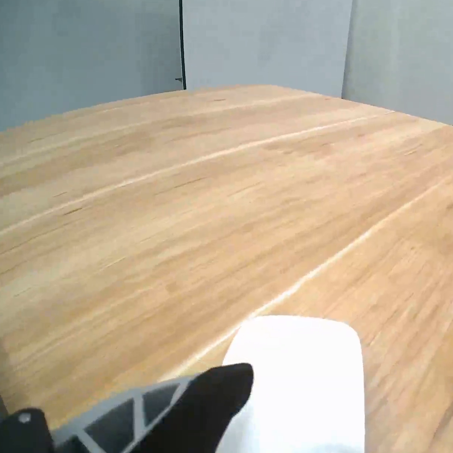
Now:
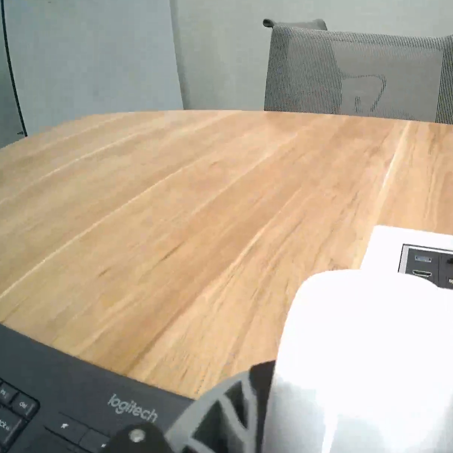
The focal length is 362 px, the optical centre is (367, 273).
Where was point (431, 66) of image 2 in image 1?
out of view
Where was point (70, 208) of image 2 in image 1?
[251, 230]
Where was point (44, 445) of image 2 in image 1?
out of view
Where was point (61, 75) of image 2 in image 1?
[232, 33]
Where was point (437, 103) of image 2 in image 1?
out of view
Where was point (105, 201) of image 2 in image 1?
[306, 235]
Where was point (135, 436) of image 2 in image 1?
on the gripper
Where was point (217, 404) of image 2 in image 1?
on the gripper
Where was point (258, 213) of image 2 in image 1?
out of view
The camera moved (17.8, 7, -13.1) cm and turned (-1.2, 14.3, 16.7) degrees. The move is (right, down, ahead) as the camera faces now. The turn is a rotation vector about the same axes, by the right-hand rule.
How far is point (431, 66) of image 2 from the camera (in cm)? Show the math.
Same point in image 1: out of view, so can't triangulate
Depth ≈ 77.8 cm
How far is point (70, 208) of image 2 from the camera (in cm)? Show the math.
Same point in image 1: (251, 230)
Lens distortion: too large to triangulate
Depth ≈ 35.8 cm
